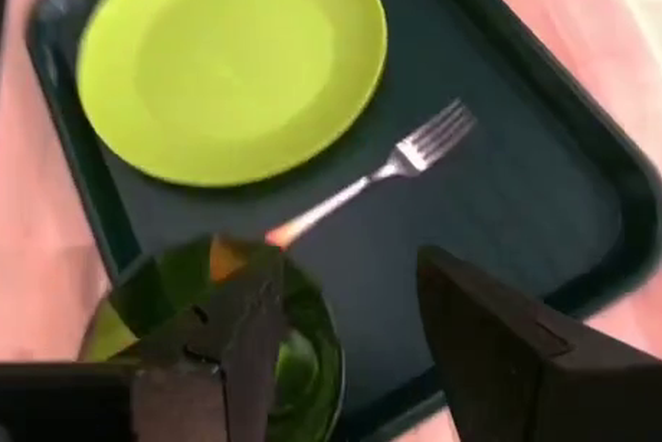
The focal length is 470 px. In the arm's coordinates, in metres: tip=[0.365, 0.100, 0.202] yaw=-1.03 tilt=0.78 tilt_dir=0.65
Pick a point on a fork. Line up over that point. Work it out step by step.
Fork: pixel (425, 146)
Where the gripper would land: (365, 341)
Offset right in the image ≈ 0.050 m
Offset up in the image ≈ 0.137 m
Image right, in the arm's axes = (cos(yaw), sin(yaw)) = (cos(-1.03), sin(-1.03)) = (0.515, -0.857)
Image up, in the arm's axes = (-sin(yaw), cos(yaw)) = (0.857, 0.515)
Move = offset right × image right + offset up × image up = 0.050 × (0.515, -0.857) + 0.137 × (0.857, 0.515) = (0.143, 0.028) m
New position = tip + move = (0.365, 0.100) + (0.143, 0.028) = (0.508, 0.128) m
Distance to move = √(0.143² + 0.028²) = 0.146 m
Lined up to begin with (within 0.02 m)? 0.146 ≥ 0.02, so no
